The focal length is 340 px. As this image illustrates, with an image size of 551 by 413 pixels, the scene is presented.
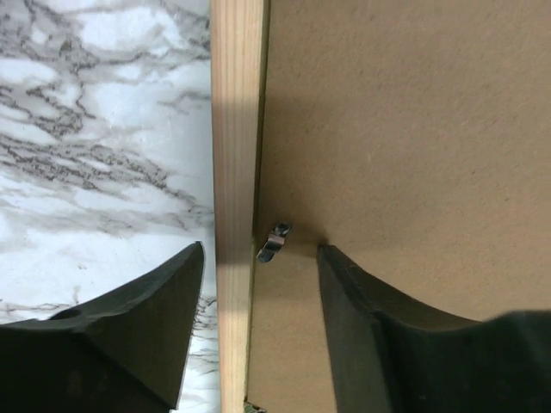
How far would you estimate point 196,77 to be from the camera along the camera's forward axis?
0.392 feet

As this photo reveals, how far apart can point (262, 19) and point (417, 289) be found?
14.1cm

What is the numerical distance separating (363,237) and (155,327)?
98 millimetres

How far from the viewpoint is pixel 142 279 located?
3.95 inches

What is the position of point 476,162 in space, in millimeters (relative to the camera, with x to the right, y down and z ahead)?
(79, -19, 133)

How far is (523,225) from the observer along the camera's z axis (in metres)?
0.151

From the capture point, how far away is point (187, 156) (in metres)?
0.137

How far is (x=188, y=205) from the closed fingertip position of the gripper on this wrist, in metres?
0.040

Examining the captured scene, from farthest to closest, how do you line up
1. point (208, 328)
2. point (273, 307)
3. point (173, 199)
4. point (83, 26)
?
point (208, 328)
point (273, 307)
point (173, 199)
point (83, 26)

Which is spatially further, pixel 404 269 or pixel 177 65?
pixel 404 269

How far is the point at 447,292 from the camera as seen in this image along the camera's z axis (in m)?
0.171

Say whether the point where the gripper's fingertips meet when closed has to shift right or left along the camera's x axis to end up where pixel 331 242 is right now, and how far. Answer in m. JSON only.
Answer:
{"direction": "right", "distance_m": 0.031}

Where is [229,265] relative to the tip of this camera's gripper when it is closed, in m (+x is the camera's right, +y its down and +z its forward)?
(-0.014, 0.005, -0.004)

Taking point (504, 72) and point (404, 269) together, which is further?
point (404, 269)

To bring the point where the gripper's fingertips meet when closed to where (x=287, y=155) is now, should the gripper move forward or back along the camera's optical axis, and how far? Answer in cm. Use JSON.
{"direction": "back", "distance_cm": 1.8}

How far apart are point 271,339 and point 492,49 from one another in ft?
0.555

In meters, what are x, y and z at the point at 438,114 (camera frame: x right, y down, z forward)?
(0.058, -0.035, 0.121)

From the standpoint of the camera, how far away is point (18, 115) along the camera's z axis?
12.5 cm

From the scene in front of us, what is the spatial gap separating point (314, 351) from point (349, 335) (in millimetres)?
123

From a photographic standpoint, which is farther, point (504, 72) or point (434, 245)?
point (434, 245)

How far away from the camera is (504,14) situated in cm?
10.5

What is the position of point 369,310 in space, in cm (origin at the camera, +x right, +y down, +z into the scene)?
(2.1, 2.3, 7.7)

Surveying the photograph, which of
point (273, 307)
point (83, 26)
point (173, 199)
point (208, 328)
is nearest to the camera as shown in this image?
point (83, 26)

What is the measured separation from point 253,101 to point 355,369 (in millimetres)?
80

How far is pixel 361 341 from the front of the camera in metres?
0.077

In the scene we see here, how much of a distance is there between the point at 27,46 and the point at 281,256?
0.125m

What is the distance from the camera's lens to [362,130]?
0.125 m
